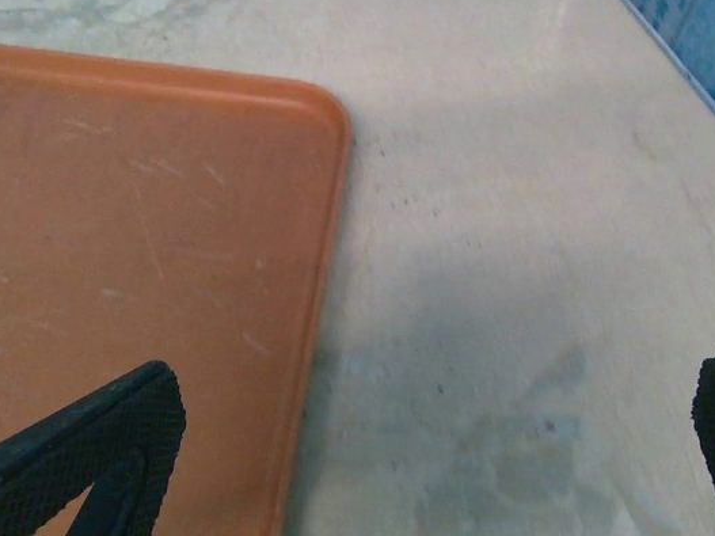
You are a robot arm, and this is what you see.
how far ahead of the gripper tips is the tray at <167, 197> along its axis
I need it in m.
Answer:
0.133 meters.
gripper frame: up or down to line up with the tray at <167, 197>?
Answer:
Down.
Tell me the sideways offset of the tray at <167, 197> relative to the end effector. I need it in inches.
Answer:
4.6 inches left.
